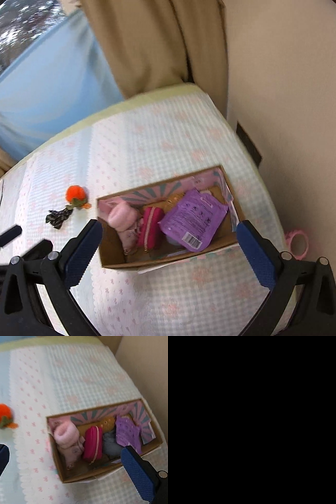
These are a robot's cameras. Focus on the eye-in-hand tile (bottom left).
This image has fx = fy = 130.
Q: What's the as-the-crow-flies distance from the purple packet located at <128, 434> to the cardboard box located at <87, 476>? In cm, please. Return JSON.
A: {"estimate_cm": 17}
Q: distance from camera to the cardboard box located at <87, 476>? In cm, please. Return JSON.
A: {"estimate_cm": 26}
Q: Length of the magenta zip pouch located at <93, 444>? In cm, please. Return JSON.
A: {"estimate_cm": 10}
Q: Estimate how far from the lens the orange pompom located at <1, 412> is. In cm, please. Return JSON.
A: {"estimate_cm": 38}
